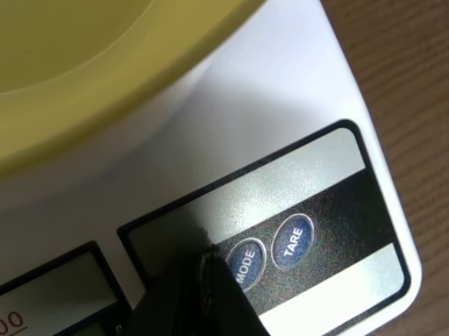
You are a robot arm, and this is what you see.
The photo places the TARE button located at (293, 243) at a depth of 10.0 cm.
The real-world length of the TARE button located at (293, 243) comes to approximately 1.5 cm.
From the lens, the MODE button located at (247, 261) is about 9.8 cm away.
